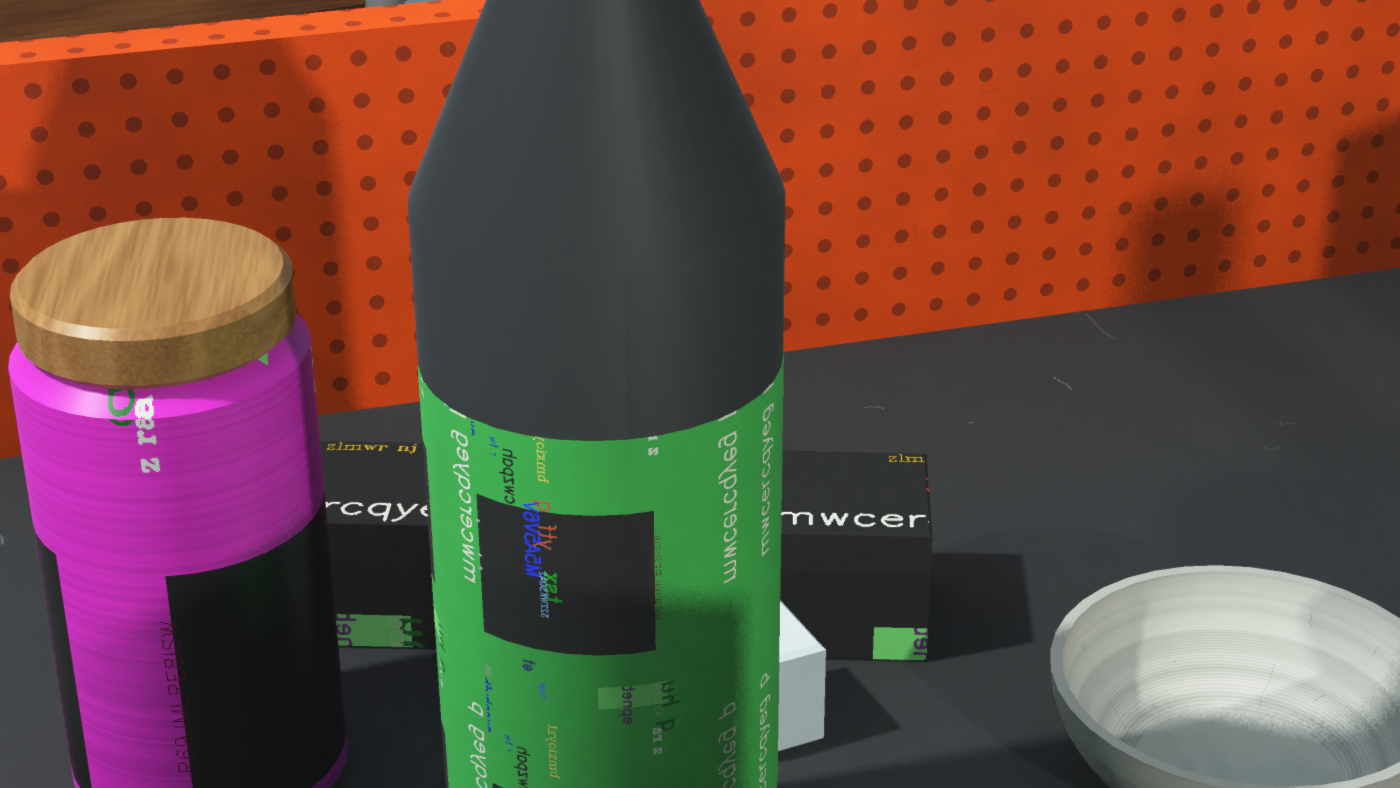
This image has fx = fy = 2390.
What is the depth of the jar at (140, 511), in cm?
54.8
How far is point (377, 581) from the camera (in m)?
0.657
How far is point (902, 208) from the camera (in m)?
0.814
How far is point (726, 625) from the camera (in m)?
0.498
